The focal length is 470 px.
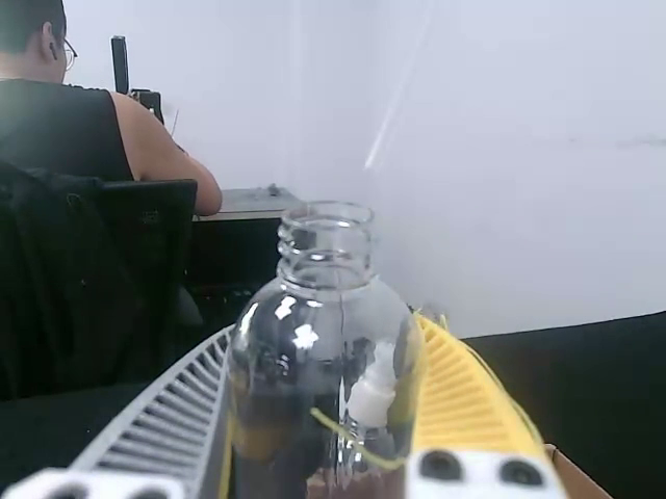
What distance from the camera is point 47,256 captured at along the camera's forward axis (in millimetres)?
540

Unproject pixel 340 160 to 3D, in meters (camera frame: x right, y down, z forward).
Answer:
(0.076, -0.314, 1.783)

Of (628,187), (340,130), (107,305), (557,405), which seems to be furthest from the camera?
(340,130)

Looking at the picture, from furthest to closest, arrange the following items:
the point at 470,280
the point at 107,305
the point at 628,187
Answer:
the point at 470,280 > the point at 628,187 > the point at 107,305

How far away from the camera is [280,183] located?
2.028 m

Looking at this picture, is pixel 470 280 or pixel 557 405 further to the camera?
pixel 470 280

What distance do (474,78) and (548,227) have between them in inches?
16.87

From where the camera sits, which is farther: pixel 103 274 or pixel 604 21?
pixel 604 21

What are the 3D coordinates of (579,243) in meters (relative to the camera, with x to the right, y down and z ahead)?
(0.486, 0.000, 0.897)

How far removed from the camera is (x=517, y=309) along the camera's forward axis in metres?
1.047

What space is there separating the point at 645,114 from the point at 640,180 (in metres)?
0.106

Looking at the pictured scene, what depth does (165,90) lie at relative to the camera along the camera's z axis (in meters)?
1.889

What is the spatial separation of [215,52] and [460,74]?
108.3cm

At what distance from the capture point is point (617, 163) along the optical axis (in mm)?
821

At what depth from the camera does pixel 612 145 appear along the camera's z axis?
0.829m

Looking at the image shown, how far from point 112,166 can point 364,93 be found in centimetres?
109.9

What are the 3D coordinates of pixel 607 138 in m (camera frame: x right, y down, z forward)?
(0.504, -0.185, 0.838)

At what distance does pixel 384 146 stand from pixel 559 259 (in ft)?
2.468

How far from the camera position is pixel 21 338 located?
21.82 inches

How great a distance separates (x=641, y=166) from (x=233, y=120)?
4.979 ft

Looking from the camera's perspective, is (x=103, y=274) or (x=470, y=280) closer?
(x=103, y=274)

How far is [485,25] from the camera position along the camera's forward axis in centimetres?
111.6

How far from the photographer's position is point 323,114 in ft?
6.143
